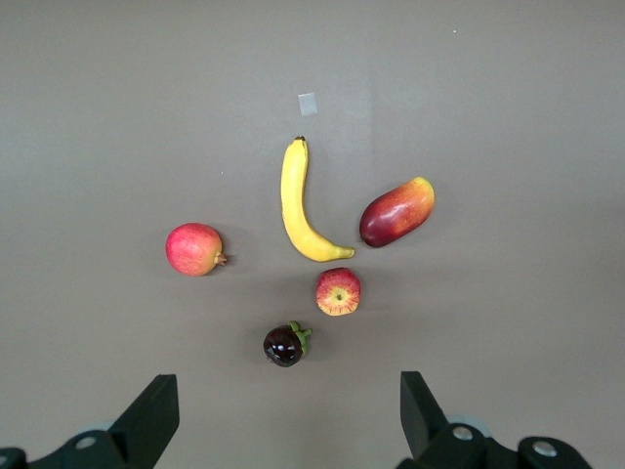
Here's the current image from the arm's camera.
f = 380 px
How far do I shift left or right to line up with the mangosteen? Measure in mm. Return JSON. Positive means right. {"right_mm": -34}
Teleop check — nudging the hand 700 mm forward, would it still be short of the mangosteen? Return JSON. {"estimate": false}
